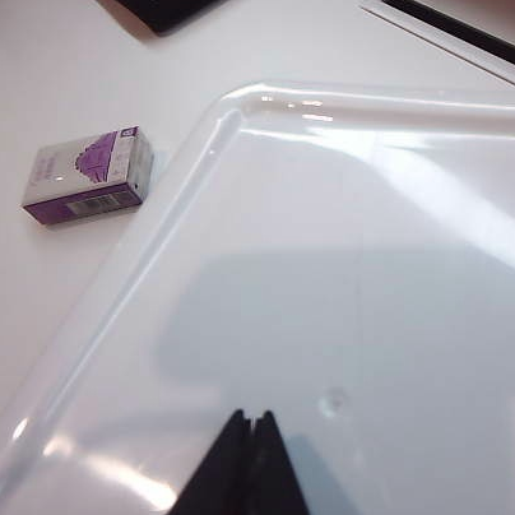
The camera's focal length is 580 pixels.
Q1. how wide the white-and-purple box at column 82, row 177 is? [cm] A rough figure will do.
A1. 5

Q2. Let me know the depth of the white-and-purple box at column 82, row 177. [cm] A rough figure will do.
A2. 38

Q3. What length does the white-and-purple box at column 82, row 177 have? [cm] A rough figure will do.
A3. 8

